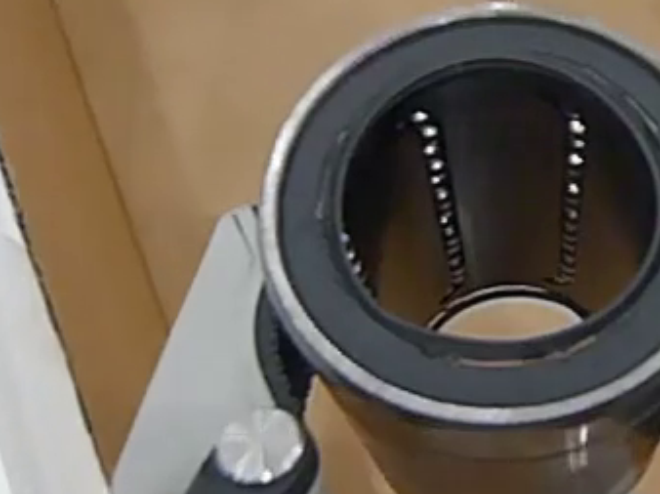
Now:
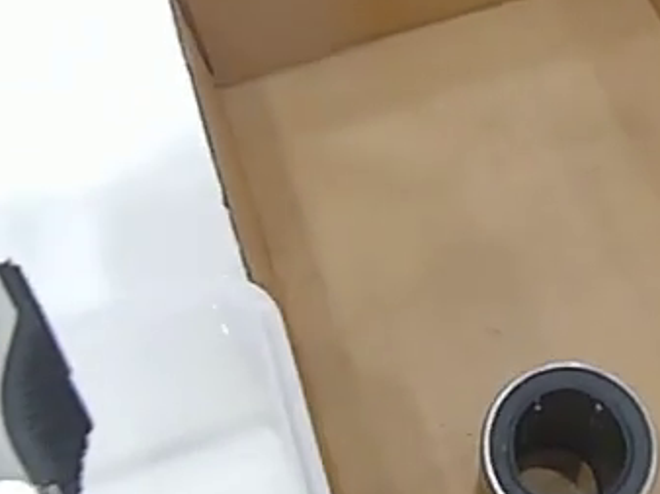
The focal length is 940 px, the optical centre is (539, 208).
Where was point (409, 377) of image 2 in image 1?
hidden
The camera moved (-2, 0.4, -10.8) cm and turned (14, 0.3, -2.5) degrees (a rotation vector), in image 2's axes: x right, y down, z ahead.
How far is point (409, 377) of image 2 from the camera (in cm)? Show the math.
Same point in image 1: hidden, so can't triangulate
Depth by eye ≈ 34.4 cm
